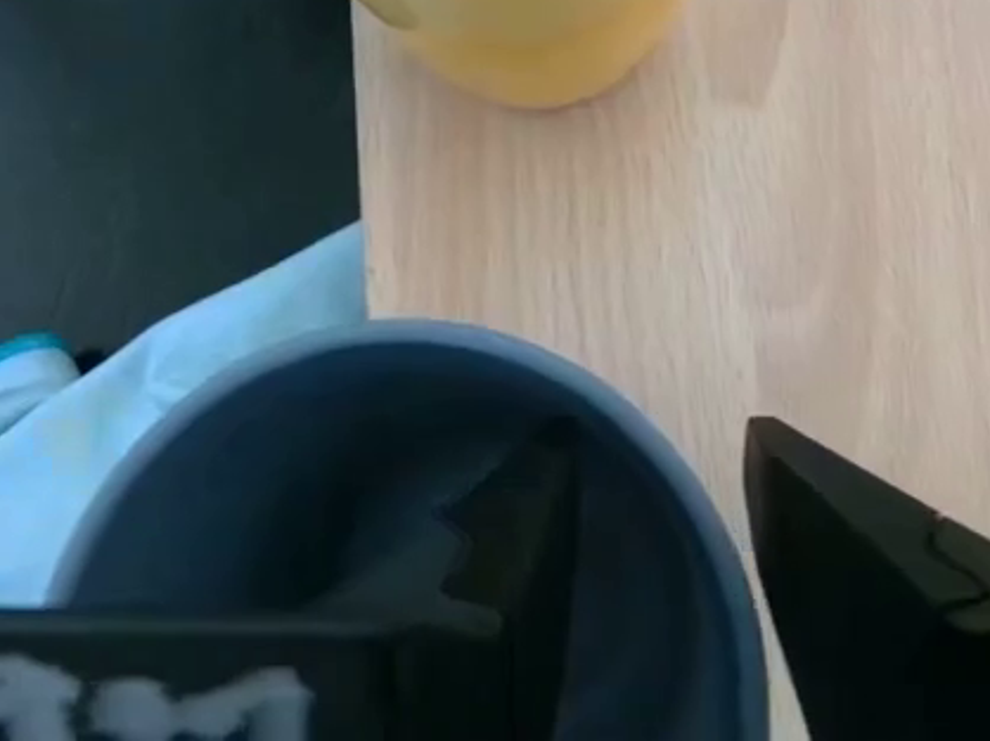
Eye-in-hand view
Question: Test item: indicate whether the grey-blue mug located at 278,469 is located left or right of the gripper.
Answer: To grasp the grey-blue mug located at 278,469, the jaws have to slide left.

Question: The grey-blue mug located at 278,469 is how far from the camera?
Answer: The depth of the grey-blue mug located at 278,469 is 11.3 centimetres.

